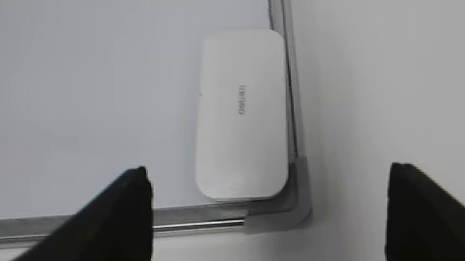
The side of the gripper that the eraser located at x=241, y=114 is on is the left.
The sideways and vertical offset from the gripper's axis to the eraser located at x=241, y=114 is 1.4 centimeters to the left and 8.0 centimeters down.
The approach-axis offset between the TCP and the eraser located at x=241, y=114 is 20.5 centimeters.
